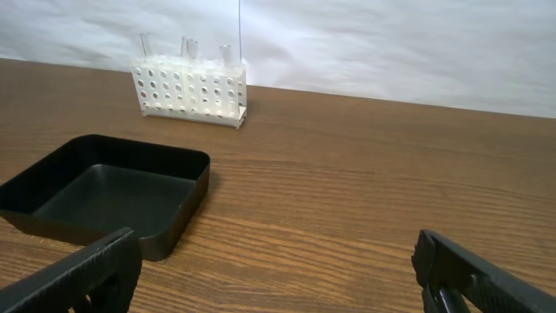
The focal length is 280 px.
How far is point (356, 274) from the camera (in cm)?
26.3
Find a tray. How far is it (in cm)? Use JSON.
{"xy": [103, 196], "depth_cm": 33.2}
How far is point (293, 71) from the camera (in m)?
0.593
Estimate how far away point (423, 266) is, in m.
0.090
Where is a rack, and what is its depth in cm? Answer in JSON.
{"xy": [192, 87], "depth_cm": 43.6}
